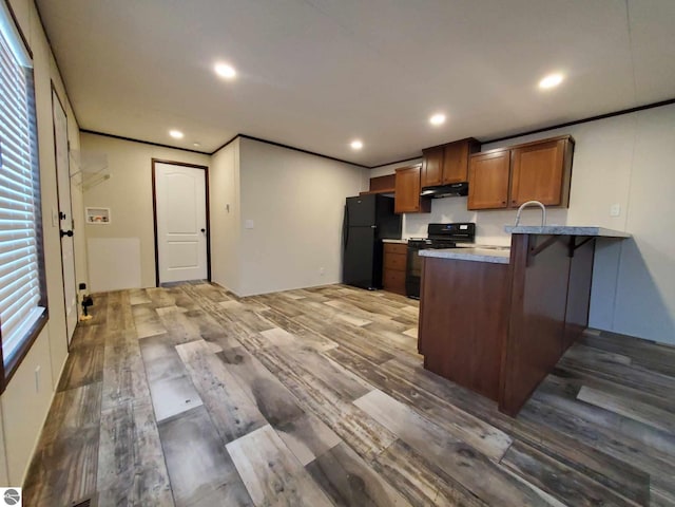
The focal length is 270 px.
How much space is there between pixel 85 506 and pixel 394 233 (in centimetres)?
476

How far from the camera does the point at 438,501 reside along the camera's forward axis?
107 centimetres

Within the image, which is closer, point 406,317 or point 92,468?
point 92,468

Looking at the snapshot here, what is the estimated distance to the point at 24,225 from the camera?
1432 mm

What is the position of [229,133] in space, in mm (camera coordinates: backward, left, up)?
(-3855, 1544, 1709)

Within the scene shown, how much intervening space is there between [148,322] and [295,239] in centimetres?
239

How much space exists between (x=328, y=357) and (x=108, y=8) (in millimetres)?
2836

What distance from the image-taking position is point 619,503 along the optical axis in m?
1.09

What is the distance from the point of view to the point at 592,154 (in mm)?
3131

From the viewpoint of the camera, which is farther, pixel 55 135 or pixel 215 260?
pixel 215 260

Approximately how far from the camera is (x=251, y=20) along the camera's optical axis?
1.78 metres

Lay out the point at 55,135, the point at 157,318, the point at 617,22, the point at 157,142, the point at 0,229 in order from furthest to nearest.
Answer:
the point at 157,142 → the point at 157,318 → the point at 55,135 → the point at 617,22 → the point at 0,229

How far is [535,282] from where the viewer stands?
1666 mm

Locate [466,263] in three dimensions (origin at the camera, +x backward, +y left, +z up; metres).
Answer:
(-1.83, -0.88, -0.07)

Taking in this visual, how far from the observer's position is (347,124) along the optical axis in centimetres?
345

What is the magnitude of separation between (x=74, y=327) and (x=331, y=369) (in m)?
2.62

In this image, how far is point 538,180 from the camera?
3.28 metres

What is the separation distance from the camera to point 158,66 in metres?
2.28

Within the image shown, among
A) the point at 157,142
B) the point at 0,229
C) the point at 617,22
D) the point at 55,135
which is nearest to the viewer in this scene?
the point at 0,229

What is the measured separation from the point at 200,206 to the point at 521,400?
5239 mm

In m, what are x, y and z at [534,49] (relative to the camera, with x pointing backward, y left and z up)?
(-1.98, -1.44, 1.50)

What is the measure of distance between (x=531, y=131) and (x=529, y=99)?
38.6 inches
